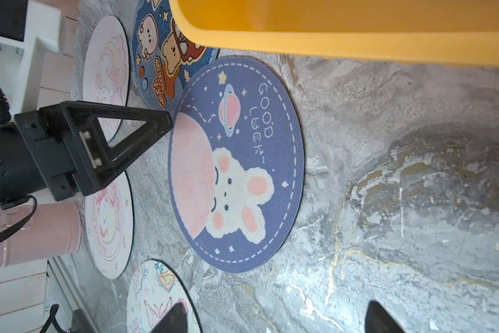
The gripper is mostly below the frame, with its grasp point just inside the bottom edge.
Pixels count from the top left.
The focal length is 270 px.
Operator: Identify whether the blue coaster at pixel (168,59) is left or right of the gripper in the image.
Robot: left
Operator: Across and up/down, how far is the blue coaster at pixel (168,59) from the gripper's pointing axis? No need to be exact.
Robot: 13 cm left; 5 cm up
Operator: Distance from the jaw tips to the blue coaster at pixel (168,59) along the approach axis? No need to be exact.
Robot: 26 cm
